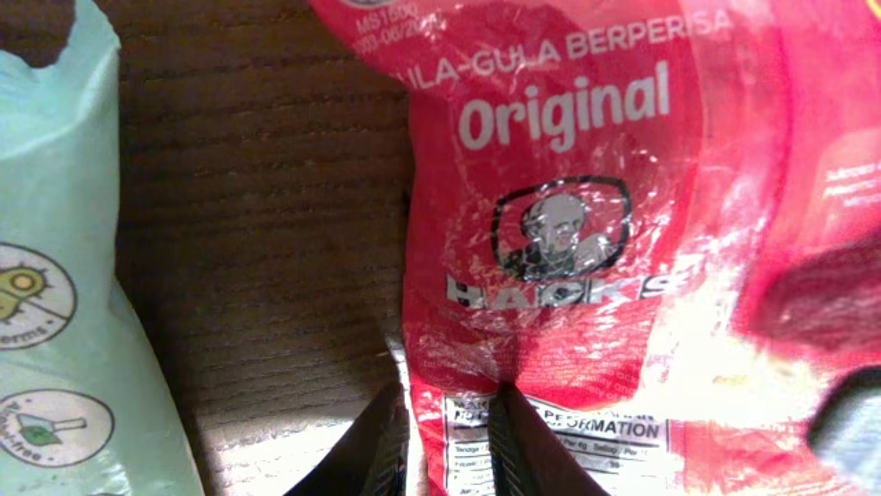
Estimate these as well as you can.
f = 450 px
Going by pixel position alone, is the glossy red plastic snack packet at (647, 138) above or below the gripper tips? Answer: Above
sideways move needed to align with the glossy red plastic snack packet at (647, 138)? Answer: Right: 3.1cm
